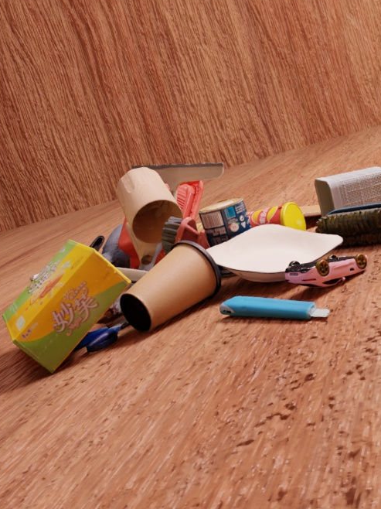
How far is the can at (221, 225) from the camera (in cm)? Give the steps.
Edge pixels: (203, 228), (247, 213)
Real size across the view ~ 7.4 cm
Apparent size = sqrt((247 - 203)**2 + (228 - 213)**2) = 46 px
Focal length ~ 710 px
Distance from the camera = focal length * real size / apparent size = 710 * 7.4 / 46 = 114.2 cm
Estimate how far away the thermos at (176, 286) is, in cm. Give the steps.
Edge pixels: (132, 326), (210, 255)
Real size across the view ~ 14.6 cm
Apparent size = sqrt((210 - 132)**2 + (326 - 255)**2) = 105 px
Distance from the camera = focal length * real size / apparent size = 710 * 14.6 / 105 = 98.7 cm
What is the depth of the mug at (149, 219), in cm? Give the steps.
Edge pixels: (120, 177), (154, 255)
Real size across the view ~ 13.6 cm
Apparent size = sqrt((154 - 120)**2 + (255 - 177)**2) = 85 px
Distance from the camera = focal length * real size / apparent size = 710 * 13.6 / 85 = 113.6 cm
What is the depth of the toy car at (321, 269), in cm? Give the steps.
Edge pixels: (285, 278), (367, 264)
Real size across the view ~ 10.5 cm
Apparent size = sqrt((367 - 285)**2 + (278 - 264)**2) = 83 px
Distance from the camera = focal length * real size / apparent size = 710 * 10.5 / 83 = 89.8 cm
